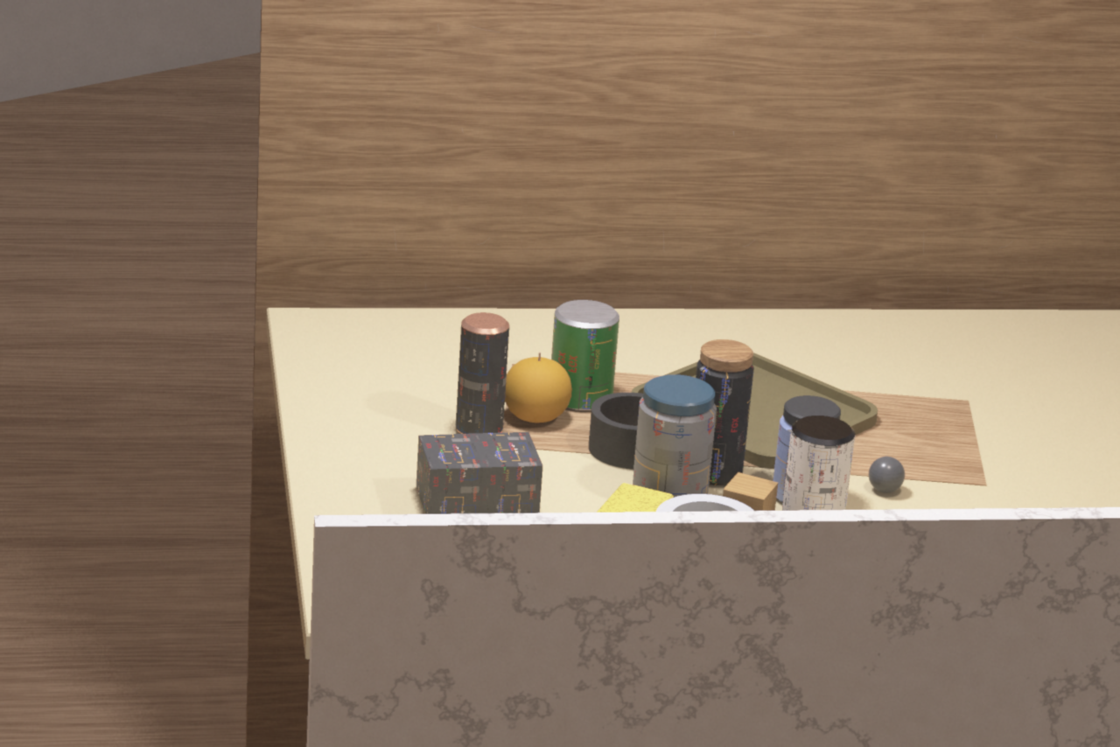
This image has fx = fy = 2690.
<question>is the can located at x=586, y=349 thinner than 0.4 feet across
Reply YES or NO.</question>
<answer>YES</answer>
